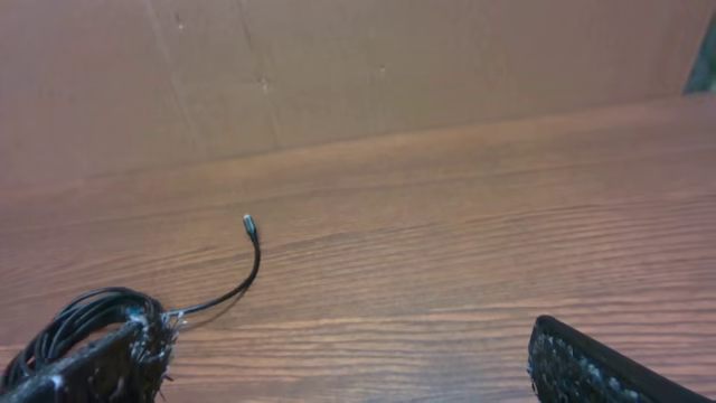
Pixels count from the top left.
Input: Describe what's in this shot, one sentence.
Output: A coiled black cable with one end sticking out lies on a brown wood-grain surface, with two dark gripper fingers at the bottom edge of the view.
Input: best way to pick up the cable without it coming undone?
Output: Grip the bundled loops together, gently
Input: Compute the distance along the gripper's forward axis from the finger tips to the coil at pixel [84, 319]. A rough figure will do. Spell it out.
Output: Nineteen centimetres
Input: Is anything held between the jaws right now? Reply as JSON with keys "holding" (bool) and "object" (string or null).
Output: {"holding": false, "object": null}
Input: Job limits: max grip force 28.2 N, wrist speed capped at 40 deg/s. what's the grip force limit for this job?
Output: 28.2 N
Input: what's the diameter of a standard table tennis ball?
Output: 40 mm
